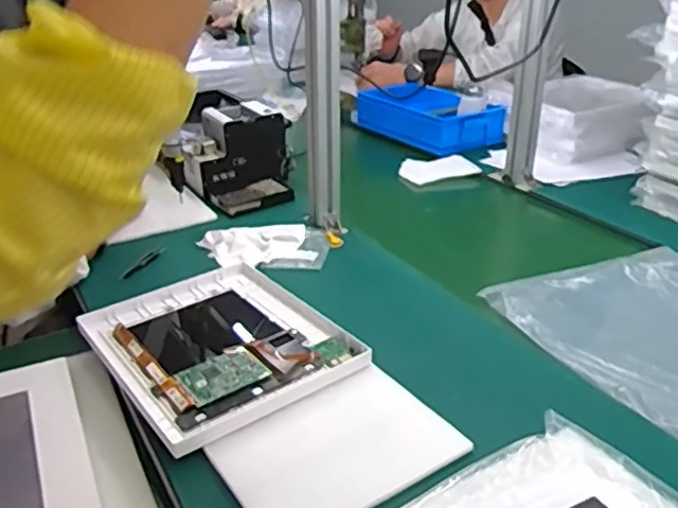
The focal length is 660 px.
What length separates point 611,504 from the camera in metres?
0.579

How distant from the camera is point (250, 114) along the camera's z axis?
1.341 m

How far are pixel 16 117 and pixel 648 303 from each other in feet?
2.751

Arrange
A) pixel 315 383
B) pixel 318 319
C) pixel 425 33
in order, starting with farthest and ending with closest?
pixel 425 33 → pixel 318 319 → pixel 315 383

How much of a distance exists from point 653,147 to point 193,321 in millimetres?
871

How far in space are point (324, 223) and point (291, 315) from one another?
28.3cm

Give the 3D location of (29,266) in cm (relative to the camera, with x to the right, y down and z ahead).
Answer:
(-16.4, 0.7, 34.6)

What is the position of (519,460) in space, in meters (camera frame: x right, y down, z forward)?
(0.169, 0.193, 0.620)

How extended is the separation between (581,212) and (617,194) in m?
0.072

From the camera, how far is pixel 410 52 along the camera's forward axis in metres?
2.176

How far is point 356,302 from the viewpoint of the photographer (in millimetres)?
938

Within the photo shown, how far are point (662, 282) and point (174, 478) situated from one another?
713 mm

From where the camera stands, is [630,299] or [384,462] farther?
[630,299]

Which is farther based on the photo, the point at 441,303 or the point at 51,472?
the point at 441,303

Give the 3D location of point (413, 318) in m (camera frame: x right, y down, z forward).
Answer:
(0.101, 0.087, 0.897)

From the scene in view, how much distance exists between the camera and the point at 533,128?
4.214ft

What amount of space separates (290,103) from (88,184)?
1.641 meters

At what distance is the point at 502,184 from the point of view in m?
1.347

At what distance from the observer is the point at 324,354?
781 millimetres

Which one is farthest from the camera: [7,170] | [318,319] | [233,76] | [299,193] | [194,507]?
[233,76]

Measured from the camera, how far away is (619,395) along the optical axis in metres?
0.723

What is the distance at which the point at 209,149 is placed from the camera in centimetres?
127.1
